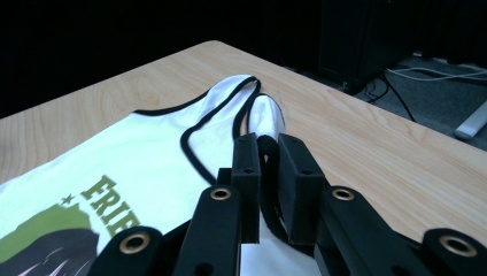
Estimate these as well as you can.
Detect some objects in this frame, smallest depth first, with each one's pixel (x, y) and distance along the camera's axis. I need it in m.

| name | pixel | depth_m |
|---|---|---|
| white metal leg | [477, 121] | 1.186 |
| black cabinet | [360, 39] | 1.295 |
| black cable | [366, 92] | 1.541 |

